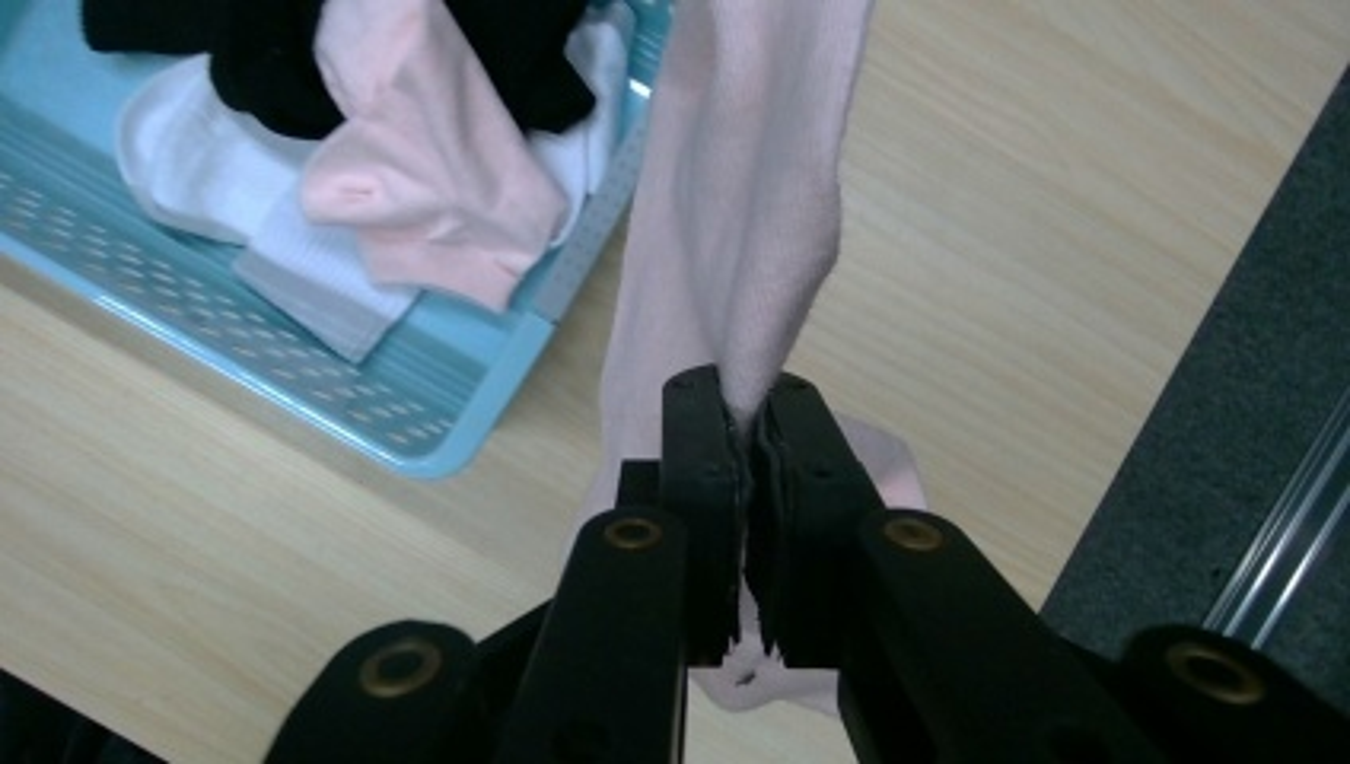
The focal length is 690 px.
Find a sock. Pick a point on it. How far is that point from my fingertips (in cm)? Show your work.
Where the fingertips would meet: at (728, 422), depth ≈ 11.2 cm
Sock: at (425, 176), depth ≈ 25.6 cm
Ahead = object depth − fingertip depth = 25.6 − 11.2 = 14.4 cm
Right of the fingertips ≈ -10.1 cm
Down from the fingertips ≈ -8.3 cm
Straight-line distance = √(ahead² + right² + down²) = √(14.4² + (-10.1)² + (-8.3)²) = 19.4 cm
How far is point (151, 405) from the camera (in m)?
0.301
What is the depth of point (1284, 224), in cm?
95.4
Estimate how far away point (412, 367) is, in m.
0.298
